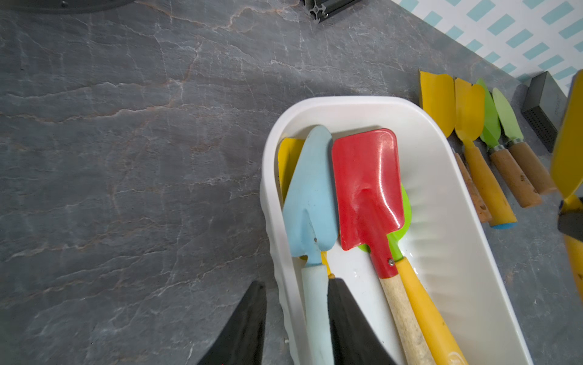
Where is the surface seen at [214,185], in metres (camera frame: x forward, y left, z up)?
(0.160, 0.061, -0.005)

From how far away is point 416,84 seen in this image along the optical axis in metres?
0.30

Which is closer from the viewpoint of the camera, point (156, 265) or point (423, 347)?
point (156, 265)

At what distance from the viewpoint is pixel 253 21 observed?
0.703ft

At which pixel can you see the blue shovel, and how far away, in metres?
(310, 189), 0.153 metres

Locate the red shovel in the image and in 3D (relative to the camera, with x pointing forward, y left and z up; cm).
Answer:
[366, 177], at (17.9, -6.5, 0.0)

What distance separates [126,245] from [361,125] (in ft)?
0.63

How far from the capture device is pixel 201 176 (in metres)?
0.16

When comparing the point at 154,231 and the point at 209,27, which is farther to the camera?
the point at 209,27

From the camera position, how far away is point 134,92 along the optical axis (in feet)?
0.51

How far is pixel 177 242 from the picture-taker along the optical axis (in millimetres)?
142

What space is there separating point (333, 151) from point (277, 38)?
142 millimetres

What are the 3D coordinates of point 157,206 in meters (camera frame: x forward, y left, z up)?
(0.143, 0.095, -0.018)

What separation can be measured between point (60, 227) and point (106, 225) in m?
0.02

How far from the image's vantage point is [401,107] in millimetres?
167

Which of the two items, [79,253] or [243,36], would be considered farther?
[243,36]

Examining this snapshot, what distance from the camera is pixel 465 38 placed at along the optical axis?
0.41m

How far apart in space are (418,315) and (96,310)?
0.778 ft

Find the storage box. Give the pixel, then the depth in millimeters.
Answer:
[346, 103], 147 millimeters

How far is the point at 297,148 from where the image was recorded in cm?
15.0
